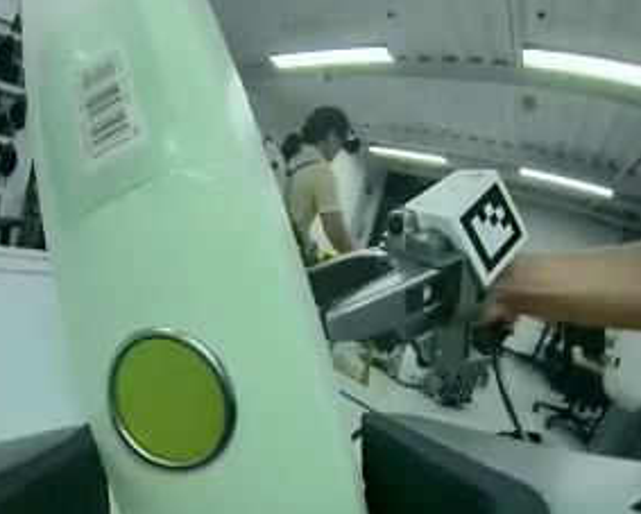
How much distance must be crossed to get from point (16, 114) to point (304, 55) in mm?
2569

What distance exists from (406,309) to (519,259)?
0.130m

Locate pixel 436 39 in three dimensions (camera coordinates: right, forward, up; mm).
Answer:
(1113, 2827, 1913)

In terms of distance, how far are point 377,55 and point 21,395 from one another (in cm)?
314.7

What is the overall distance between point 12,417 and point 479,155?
560.1 centimetres

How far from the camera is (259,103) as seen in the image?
15.808 feet

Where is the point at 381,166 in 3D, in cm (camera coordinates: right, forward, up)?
(101.6, 558.8, 145.7)

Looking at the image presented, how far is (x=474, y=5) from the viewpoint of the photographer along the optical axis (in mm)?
2248

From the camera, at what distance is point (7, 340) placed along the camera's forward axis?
0.214 metres

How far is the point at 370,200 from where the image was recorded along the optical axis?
5.643 m

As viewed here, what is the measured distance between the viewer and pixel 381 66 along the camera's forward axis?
11.260 ft

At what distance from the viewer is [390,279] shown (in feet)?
0.790

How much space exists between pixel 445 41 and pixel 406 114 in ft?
6.113

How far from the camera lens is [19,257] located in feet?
1.259

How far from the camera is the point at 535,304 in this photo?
0.905ft

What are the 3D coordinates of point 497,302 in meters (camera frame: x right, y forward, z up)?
(0.146, 0.279, -0.036)

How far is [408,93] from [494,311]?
4.423 meters

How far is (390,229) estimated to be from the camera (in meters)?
0.296
